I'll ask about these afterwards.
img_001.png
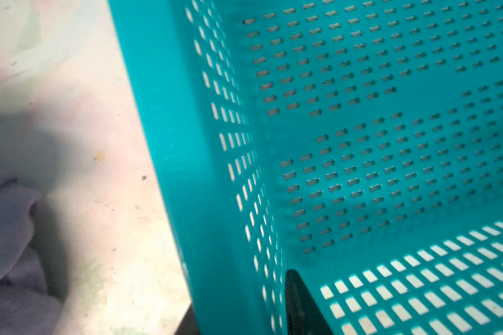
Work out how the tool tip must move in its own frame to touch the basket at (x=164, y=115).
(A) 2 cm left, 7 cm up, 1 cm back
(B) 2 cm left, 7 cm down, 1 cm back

(A) 2 cm left, 7 cm up, 1 cm back

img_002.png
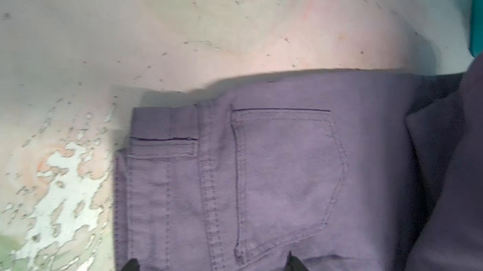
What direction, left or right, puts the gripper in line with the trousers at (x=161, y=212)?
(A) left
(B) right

(A) left

